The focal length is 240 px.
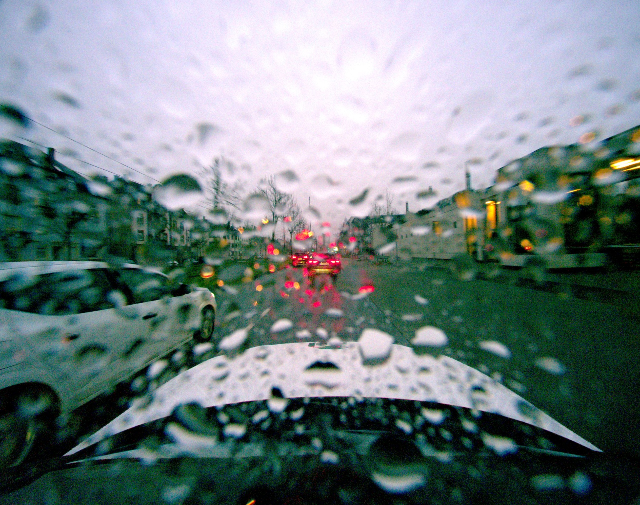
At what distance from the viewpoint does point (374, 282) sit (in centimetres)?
1132

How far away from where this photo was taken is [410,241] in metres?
35.8

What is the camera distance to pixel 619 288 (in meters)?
6.54

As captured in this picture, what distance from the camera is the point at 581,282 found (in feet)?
25.5

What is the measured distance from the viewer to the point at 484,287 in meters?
7.97

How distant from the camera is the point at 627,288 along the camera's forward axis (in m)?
6.44

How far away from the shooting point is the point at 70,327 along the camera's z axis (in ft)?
6.61

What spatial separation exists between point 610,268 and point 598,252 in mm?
757

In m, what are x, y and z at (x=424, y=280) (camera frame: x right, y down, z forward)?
(4.42, 1.29, 10.53)

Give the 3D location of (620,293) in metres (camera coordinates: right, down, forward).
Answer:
(7.55, 1.06, 6.11)

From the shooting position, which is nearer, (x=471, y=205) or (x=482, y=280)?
(x=482, y=280)

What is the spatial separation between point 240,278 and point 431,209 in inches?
983

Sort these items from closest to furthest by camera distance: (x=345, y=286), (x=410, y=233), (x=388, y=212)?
(x=345, y=286), (x=388, y=212), (x=410, y=233)

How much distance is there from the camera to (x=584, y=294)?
20.4 feet

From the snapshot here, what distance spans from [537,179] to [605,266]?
4.72 meters

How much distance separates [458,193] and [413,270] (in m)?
12.7

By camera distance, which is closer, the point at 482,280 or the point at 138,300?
the point at 138,300

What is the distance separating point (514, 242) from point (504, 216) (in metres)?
1.51

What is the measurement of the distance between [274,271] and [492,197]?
18.4 metres

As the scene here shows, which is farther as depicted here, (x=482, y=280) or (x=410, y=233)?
(x=410, y=233)

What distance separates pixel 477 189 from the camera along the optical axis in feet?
71.2

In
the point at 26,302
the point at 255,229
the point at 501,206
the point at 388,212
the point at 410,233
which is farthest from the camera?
the point at 255,229

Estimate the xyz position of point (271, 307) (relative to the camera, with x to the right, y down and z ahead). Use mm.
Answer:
(-1509, 1566, 6774)
